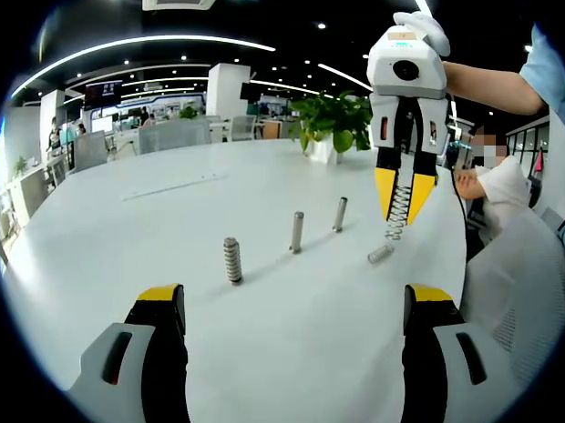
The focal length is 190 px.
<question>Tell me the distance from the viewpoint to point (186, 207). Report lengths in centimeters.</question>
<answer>35.0</answer>
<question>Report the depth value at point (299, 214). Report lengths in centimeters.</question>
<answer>23.5</answer>
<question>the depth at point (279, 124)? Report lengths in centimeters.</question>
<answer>446.2</answer>
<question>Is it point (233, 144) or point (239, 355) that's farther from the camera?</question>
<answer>point (233, 144)</answer>
